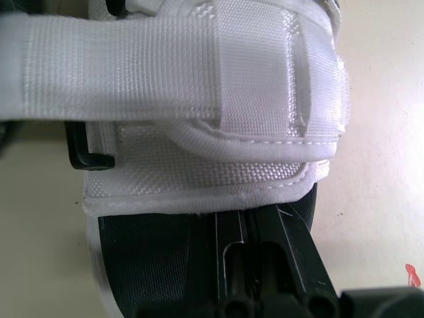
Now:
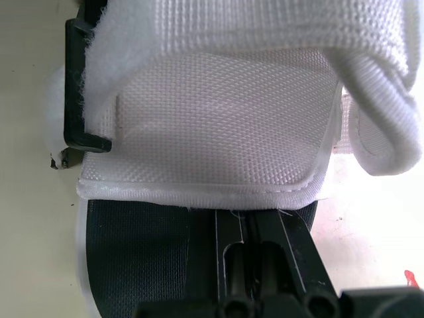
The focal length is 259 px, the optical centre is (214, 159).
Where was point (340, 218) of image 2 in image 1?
[341, 214]
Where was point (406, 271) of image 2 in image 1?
[407, 265]
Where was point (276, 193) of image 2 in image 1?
[280, 187]
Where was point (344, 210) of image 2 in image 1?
[345, 205]
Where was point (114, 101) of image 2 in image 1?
moved
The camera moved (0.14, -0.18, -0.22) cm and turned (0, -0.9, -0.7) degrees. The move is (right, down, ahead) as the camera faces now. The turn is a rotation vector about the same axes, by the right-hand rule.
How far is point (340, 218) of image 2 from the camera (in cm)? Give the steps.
Same point in image 1: (341, 214)
Lens distortion: small
Without the rotation = (341, 214) rotated by (0, 0.9, 0.7) degrees = (345, 216)
Parallax in x = 345 - 340 = 5 px, too small to triangulate
Depth ~ 13.5 cm
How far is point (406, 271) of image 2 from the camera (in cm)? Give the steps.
Same point in image 1: (407, 265)
Lens distortion: small
Without the rotation = (407, 265) rotated by (0, 0.9, 0.7) degrees = (412, 269)
Parallax in x = 412 - 406 = 6 px, too small to triangulate
Depth ~ 13.8 cm
